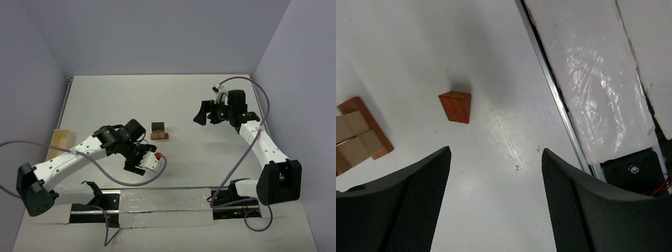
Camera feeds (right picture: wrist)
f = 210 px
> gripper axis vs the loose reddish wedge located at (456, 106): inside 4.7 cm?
No.
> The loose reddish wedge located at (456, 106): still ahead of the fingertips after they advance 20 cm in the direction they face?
No.
